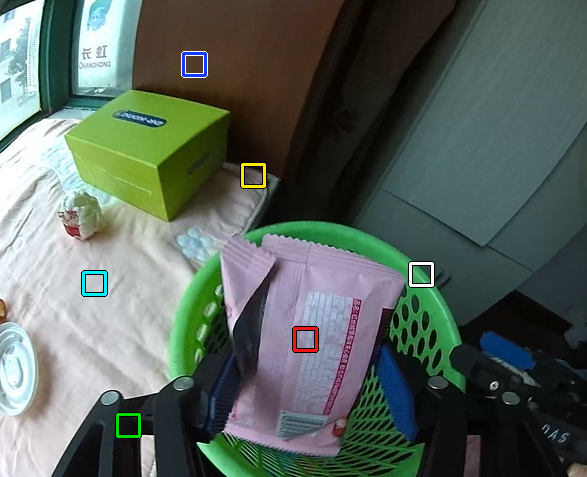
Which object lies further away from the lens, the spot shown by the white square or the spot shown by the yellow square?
The spot shown by the yellow square
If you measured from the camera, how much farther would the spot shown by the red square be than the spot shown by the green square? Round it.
4 centimeters
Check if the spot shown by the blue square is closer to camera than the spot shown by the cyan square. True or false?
False
